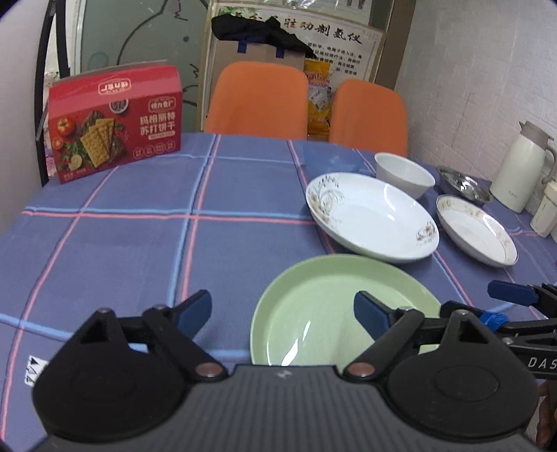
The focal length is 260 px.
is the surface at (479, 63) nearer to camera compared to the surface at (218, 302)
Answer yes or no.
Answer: No.
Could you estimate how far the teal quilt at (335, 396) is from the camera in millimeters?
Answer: Teal quilt not found.
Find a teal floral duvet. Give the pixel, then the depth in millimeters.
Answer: Not in frame.
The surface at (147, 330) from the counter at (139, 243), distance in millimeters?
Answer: 186 mm.
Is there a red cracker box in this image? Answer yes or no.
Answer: Yes.
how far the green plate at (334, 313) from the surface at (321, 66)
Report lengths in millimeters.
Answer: 1353 mm.
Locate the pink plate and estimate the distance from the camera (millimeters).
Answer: Not visible.
